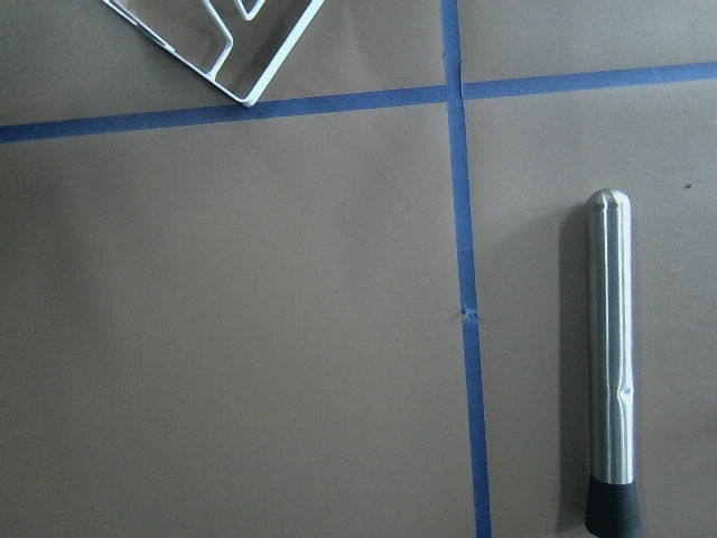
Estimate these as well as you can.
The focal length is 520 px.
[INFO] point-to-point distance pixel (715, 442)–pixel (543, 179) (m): 0.200
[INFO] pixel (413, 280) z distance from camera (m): 0.322
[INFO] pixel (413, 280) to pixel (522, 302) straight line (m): 0.068
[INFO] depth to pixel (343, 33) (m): 0.309
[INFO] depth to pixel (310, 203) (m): 0.318
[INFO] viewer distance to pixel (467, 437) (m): 0.330
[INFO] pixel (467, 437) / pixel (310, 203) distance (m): 0.177
